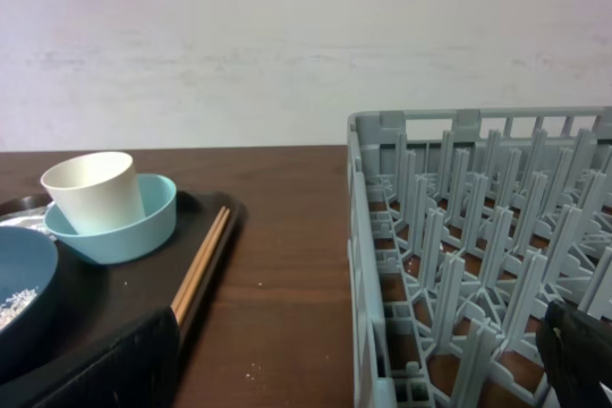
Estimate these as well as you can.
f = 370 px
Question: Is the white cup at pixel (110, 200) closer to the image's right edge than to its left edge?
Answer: no

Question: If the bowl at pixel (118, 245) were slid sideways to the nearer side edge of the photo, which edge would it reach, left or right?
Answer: left

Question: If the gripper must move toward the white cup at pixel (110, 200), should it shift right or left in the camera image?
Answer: left

